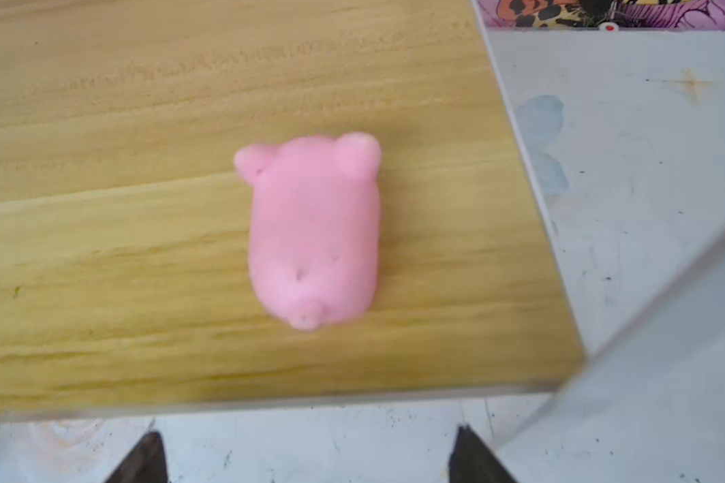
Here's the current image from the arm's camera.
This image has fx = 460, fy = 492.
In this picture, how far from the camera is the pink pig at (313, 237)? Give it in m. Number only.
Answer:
0.093
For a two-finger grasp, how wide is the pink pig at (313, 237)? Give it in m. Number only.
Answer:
0.028
